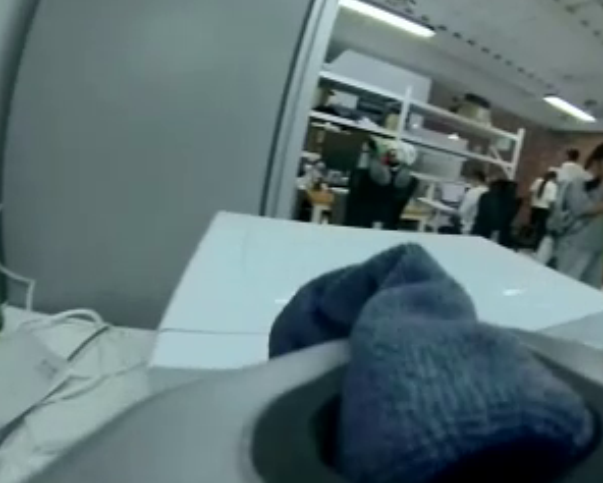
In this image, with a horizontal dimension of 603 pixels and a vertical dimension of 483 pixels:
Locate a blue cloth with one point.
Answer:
[432,373]

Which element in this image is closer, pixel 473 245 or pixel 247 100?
pixel 473 245

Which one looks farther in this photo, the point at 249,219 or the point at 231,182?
the point at 231,182

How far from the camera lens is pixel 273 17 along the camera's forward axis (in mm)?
513

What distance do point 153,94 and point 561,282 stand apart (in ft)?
2.26

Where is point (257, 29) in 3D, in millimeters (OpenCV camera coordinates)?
(-110, -380, 515)

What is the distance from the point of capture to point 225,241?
0.34 metres

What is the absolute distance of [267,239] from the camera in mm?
361

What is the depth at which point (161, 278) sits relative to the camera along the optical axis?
2.056ft

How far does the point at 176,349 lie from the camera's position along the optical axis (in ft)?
0.57

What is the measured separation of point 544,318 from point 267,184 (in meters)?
0.53

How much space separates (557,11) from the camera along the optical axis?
1.46 m

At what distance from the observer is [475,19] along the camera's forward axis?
228.5 centimetres

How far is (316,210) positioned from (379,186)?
492 millimetres

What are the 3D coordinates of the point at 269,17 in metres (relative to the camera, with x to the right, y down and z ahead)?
(-0.091, -0.409, 0.512)

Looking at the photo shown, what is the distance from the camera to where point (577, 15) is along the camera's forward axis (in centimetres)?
144.6

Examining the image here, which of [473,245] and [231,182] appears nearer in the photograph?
[473,245]

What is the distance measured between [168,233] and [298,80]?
1.233 ft
